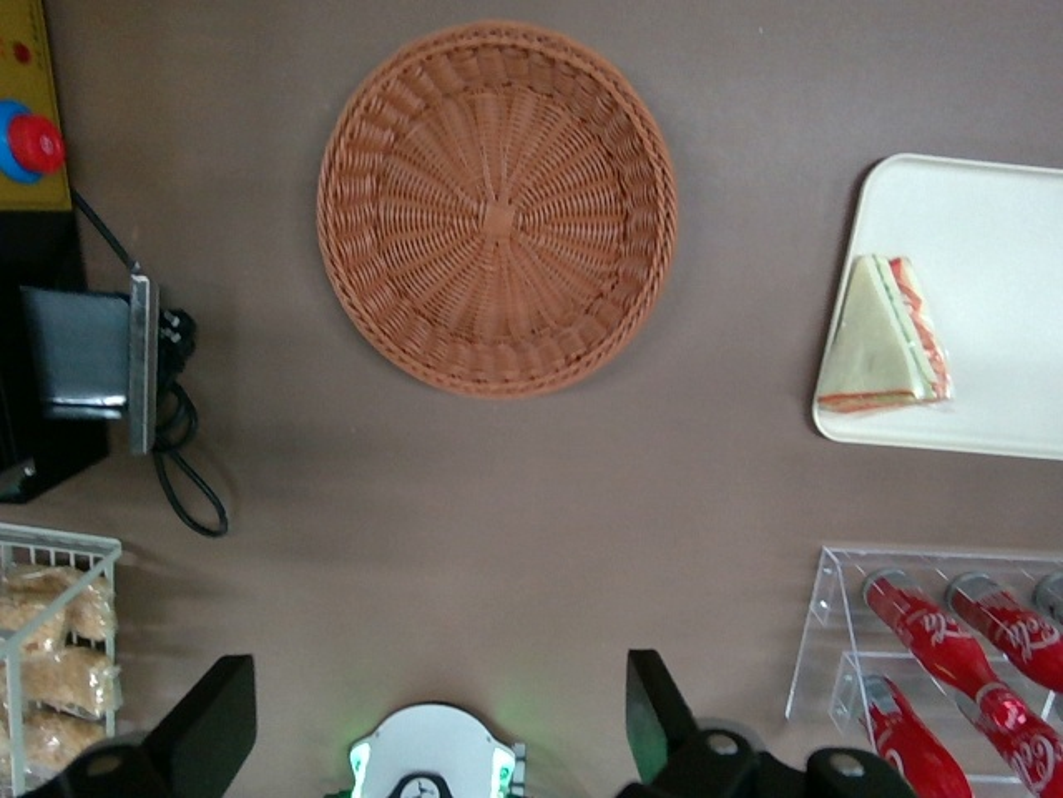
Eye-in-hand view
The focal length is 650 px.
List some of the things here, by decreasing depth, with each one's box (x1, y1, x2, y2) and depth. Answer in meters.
clear acrylic rack: [786, 547, 1063, 798]; 0.713 m
plastic wrapped bread: [23, 710, 105, 775]; 0.667 m
white wire basket: [0, 524, 121, 796]; 0.663 m
plastic wrapped bread: [22, 647, 121, 720]; 0.655 m
plastic wrapped bread: [5, 564, 116, 642]; 0.650 m
red cola bottle: [864, 675, 973, 798]; 0.595 m
red cola bottle: [947, 574, 1063, 692]; 0.589 m
white rectangular tray: [812, 155, 1063, 459]; 0.587 m
red cola bottle: [864, 570, 1026, 728]; 0.576 m
round wicker basket: [317, 22, 676, 397]; 0.560 m
red emergency stop button: [7, 115, 66, 175]; 0.493 m

